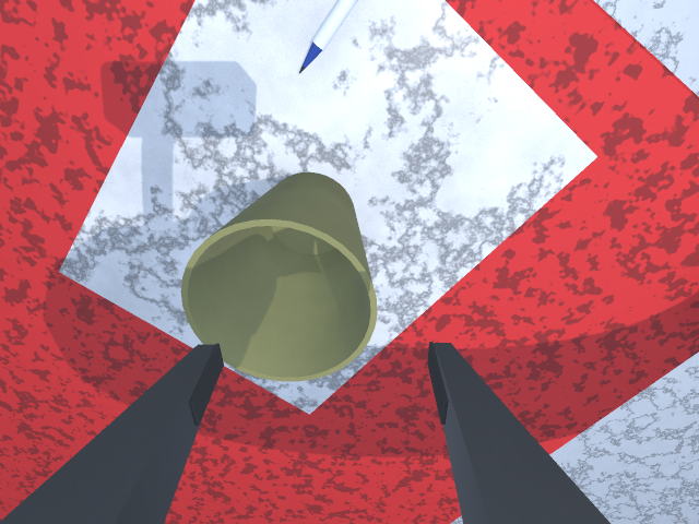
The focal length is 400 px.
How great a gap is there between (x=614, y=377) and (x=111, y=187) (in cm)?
42.8

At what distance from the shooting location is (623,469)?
1724 mm

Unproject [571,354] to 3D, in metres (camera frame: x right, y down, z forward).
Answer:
(0.186, 0.077, 0.338)

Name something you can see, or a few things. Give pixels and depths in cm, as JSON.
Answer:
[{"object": "cup", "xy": [285, 284], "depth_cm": 26.6}]

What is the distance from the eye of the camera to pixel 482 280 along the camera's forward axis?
307 millimetres

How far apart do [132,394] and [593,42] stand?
17.86 inches

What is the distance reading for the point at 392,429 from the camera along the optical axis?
1.287 feet

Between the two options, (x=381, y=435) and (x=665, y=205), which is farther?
(x=381, y=435)

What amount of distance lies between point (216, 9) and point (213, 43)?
1.8 centimetres

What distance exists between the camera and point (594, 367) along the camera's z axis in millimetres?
344

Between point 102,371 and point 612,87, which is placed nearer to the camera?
point 612,87

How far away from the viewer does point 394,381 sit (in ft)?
1.187

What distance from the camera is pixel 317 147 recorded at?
10.41 inches

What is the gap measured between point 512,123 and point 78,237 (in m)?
0.318

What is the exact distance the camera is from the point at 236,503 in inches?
18.28

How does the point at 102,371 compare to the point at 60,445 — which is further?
the point at 60,445

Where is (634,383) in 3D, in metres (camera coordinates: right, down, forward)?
(0.247, 0.106, 0.351)

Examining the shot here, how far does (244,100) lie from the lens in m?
0.252
